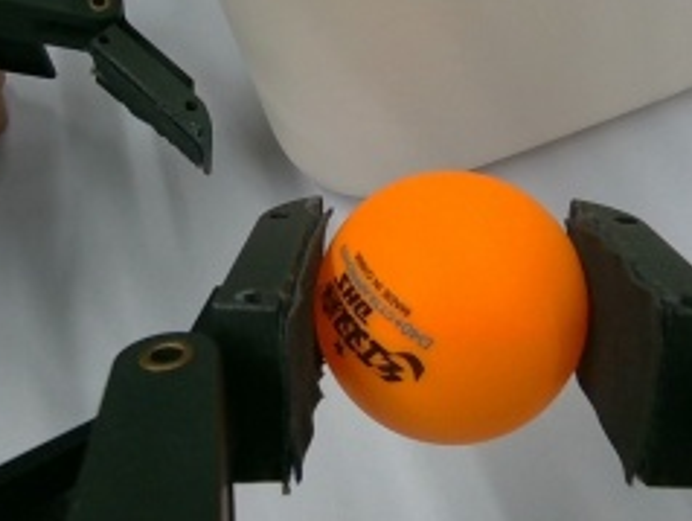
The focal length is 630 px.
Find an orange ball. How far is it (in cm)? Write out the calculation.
Pixel: (449, 283)
Endpoints: (355, 211), (546, 403)
Apparent size = √((546 - 355)² + (403 - 211)²) = 271 px
Actual size ≈ 3.2 cm
Distance = focal length · actual size / apparent size = 630 · 3.2 / 271 = 7.4 cm
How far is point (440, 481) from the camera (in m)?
0.169
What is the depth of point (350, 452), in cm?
17.4
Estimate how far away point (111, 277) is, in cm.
20.6
